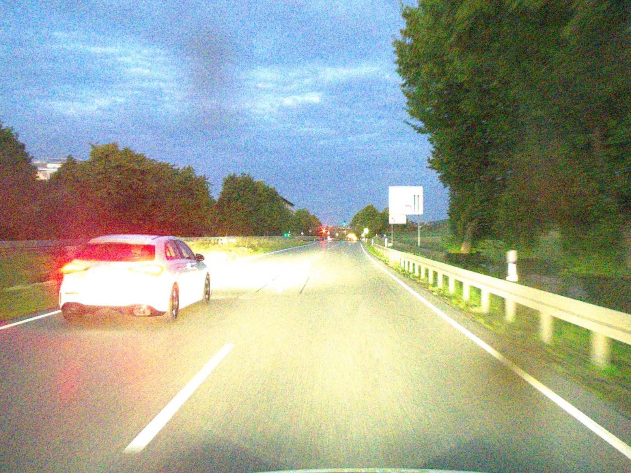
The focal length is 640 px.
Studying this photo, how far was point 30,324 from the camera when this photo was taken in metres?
10.2

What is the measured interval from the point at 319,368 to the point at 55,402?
2752mm

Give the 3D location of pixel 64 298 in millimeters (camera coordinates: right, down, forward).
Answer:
(-3470, 824, 9008)

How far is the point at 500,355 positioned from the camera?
7.93 meters

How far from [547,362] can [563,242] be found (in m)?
6.97

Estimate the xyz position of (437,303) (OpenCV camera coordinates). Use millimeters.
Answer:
(2694, 1413, 13949)

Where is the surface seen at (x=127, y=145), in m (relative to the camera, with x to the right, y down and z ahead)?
(-17.90, -8.23, 61.41)

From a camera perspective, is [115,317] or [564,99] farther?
[564,99]

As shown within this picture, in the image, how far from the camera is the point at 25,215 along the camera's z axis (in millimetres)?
46409

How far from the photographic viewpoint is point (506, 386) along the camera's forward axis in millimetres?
6343

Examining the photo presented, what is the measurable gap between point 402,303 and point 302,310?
8.46 ft

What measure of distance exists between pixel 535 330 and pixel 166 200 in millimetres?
60043

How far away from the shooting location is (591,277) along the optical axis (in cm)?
1326

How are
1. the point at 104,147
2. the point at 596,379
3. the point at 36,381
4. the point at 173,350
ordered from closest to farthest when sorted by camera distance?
the point at 36,381, the point at 596,379, the point at 173,350, the point at 104,147

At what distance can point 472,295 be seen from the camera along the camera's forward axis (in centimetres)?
1617

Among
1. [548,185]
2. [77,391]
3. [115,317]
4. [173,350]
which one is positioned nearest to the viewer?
[77,391]

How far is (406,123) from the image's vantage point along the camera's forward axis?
29.0 m

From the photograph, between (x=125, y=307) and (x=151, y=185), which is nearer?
(x=125, y=307)

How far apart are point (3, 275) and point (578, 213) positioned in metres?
12.5

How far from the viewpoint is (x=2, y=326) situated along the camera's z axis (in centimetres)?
1012

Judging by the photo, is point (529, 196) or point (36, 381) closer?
point (36, 381)

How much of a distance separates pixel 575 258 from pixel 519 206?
8.09 meters

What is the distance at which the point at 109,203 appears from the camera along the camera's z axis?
2293 inches
